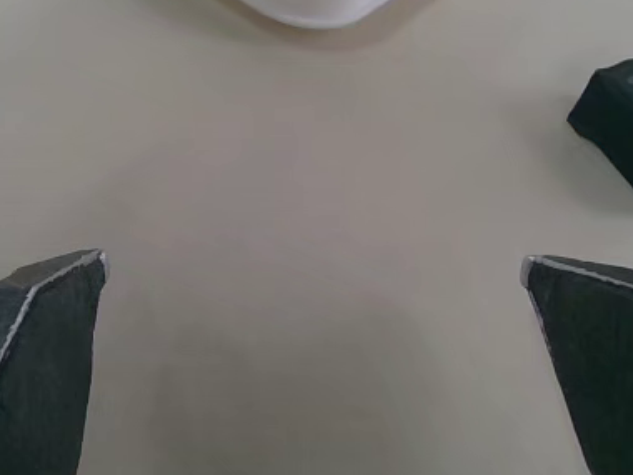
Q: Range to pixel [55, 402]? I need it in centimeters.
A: 7.5
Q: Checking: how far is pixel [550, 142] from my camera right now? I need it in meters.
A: 0.148
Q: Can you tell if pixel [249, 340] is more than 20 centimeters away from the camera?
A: no
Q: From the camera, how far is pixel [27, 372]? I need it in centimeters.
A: 6.7
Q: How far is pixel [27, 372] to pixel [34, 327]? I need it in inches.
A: 0.2
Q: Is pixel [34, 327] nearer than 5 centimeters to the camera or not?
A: no
